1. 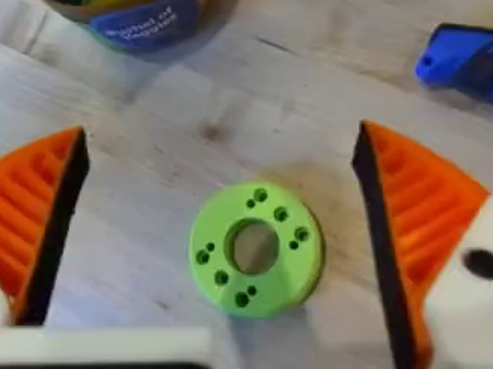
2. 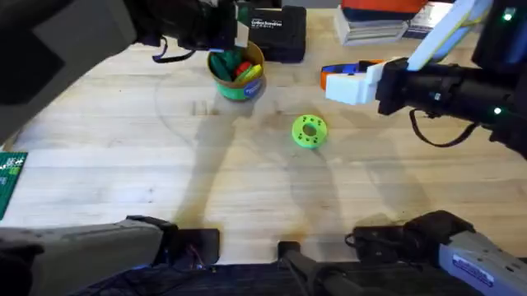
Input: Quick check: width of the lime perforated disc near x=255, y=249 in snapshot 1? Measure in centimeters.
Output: 8.9
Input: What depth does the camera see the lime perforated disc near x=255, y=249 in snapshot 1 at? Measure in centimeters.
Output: 37.8
